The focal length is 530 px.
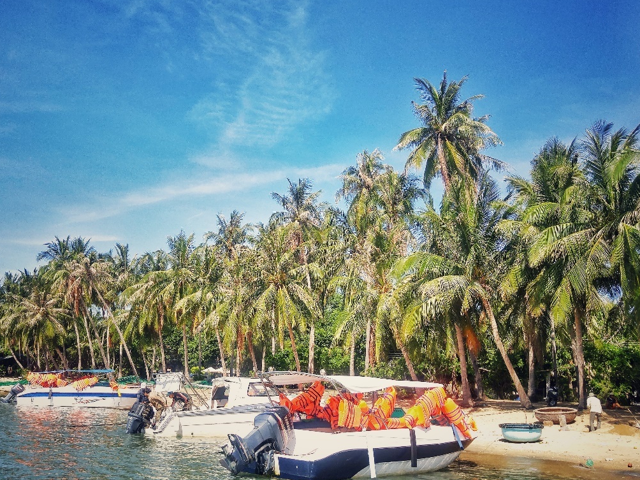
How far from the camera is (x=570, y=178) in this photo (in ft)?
78.0

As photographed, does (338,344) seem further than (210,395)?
Yes

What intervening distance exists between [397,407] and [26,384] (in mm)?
39481

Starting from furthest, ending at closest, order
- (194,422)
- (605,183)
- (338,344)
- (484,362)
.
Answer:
(338,344)
(484,362)
(194,422)
(605,183)

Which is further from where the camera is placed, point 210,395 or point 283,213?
point 283,213

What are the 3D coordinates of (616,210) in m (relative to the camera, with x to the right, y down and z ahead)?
(12.25, -1.24, 21.84)

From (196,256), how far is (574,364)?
107ft

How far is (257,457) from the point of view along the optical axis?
17.0 m

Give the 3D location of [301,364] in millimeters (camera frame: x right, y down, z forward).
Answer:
(-1573, 10436, 44702)

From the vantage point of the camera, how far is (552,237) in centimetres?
2238

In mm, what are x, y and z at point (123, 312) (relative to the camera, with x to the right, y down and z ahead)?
(-20329, 7506, 55143)

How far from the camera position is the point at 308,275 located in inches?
1573

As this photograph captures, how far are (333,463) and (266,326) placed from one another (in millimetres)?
21583

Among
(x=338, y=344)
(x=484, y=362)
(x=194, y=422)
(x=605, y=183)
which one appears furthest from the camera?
(x=338, y=344)

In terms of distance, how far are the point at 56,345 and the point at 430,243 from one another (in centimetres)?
5902

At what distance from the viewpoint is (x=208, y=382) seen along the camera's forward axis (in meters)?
48.0

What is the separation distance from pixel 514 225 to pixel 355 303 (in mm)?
11173

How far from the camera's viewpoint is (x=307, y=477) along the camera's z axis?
16.8 m

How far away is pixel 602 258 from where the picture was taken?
20968 millimetres

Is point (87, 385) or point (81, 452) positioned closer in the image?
point (81, 452)

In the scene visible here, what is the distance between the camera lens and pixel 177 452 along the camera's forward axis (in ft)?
73.9

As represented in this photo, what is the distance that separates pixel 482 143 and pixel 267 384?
23.4m

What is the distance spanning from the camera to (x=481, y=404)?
29.2 metres
